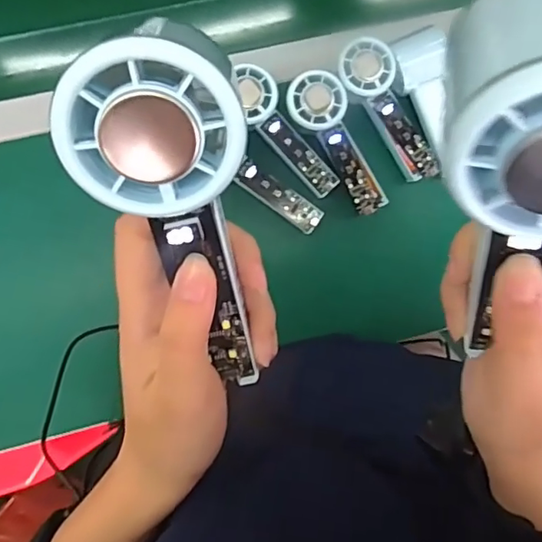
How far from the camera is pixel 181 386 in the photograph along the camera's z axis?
0.215m

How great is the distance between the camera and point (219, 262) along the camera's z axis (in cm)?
21.2

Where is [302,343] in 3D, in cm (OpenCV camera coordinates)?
(3.6, 6.3, 51.6)

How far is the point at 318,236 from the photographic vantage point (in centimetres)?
53.0

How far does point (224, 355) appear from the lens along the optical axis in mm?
238

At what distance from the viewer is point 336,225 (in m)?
0.524

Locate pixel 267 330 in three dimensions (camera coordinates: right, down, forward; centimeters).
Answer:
(0.1, 2.4, 24.8)

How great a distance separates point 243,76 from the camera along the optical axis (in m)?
0.486

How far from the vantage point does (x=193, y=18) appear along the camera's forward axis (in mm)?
735

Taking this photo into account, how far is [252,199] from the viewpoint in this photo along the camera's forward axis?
51.6cm

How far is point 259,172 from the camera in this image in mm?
511
